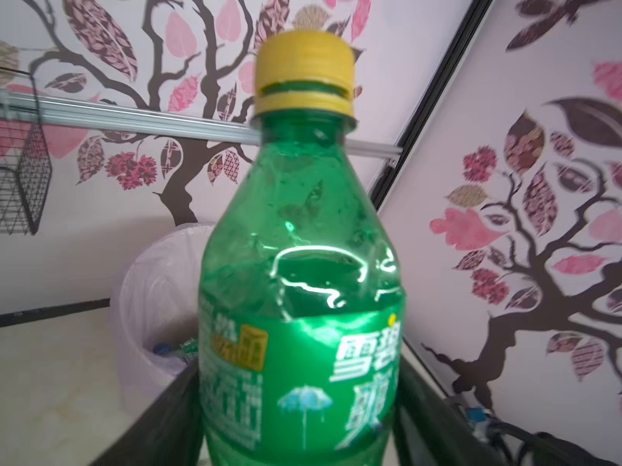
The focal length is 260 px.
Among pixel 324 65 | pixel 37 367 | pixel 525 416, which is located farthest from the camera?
pixel 525 416

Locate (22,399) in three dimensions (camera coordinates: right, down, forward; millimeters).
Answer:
(-481, 259, 416)

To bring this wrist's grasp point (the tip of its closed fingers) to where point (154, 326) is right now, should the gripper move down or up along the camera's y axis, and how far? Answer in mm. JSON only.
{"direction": "down", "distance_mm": 101}

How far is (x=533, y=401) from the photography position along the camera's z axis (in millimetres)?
648

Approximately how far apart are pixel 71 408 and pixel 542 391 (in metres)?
0.949

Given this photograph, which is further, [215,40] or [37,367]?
[37,367]

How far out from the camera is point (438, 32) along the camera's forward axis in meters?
0.641

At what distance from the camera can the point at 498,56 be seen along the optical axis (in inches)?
25.10

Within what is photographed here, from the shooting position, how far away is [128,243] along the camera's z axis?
0.560 m

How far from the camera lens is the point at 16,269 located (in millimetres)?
466

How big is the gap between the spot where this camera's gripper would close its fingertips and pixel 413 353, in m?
0.844

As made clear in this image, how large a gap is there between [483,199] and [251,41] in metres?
0.640

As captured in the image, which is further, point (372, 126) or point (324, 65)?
point (372, 126)

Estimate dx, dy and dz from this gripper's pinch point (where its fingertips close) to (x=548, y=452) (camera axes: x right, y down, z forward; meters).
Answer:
(0.255, 0.169, 0.205)

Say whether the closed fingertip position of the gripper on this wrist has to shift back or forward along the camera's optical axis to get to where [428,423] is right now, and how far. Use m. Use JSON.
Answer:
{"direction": "back", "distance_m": 0.027}

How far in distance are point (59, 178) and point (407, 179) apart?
2.809 feet

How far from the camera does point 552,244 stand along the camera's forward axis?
1.957 feet

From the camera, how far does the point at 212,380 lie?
0.070 m

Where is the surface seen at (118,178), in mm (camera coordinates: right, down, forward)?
(-368, -97, 471)

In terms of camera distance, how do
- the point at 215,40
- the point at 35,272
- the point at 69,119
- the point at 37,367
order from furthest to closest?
the point at 35,272 > the point at 37,367 > the point at 215,40 > the point at 69,119

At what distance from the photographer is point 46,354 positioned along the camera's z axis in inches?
18.49

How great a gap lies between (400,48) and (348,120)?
0.682m

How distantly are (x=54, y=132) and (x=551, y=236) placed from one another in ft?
3.134

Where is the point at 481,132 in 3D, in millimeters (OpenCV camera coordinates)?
(428, -239, 678)

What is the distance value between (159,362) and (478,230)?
0.744 meters

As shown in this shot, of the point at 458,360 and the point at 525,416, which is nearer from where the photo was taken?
the point at 525,416

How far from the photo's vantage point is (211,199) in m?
0.610
